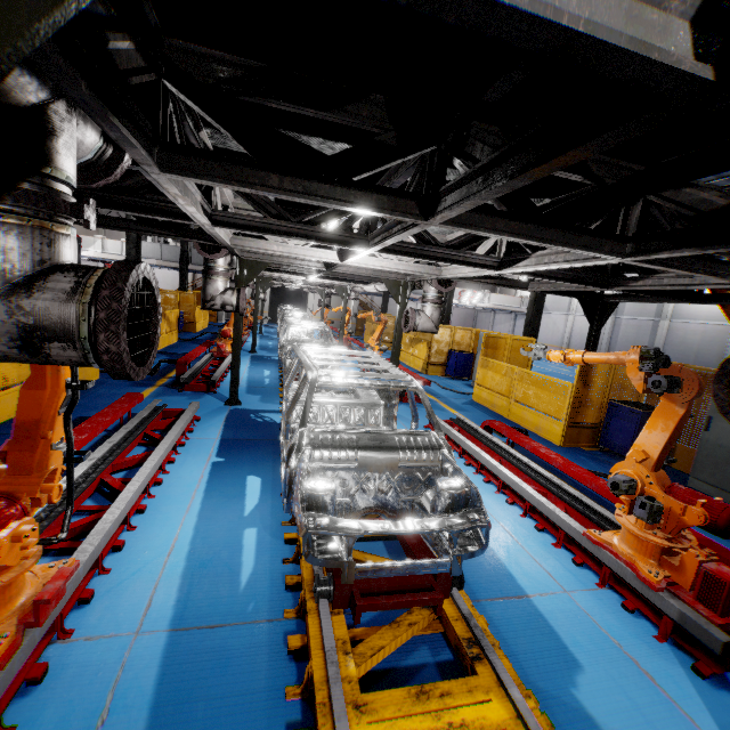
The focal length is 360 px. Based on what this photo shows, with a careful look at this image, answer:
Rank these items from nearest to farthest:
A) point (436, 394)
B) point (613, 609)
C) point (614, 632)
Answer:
point (614, 632), point (613, 609), point (436, 394)

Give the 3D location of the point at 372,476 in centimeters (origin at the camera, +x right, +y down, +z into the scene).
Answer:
(8, 114, 376)

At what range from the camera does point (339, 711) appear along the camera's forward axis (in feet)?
7.25

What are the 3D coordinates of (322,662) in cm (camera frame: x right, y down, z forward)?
(-30, 207, 254)

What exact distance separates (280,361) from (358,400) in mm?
5478

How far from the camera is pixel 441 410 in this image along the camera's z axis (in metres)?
10.5

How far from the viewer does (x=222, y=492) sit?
16.1ft

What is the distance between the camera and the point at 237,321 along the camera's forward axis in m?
8.33

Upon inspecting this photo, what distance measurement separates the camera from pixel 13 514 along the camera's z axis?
224 centimetres

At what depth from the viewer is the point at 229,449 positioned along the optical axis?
623 cm

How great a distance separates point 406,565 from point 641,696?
202cm

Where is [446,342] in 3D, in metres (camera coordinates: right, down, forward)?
(3.59, -0.98, 16.08)

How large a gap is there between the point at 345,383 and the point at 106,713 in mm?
3113

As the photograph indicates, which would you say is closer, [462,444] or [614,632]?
[614,632]

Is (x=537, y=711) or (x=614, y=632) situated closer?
(x=537, y=711)

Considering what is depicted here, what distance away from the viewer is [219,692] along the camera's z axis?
2473mm

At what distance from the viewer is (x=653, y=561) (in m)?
3.65

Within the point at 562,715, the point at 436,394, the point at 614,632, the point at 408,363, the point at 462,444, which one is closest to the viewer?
the point at 562,715

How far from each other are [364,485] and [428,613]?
1213mm

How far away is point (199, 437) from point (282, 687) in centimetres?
480

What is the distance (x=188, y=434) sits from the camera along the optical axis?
669 centimetres

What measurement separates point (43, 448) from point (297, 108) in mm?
2945
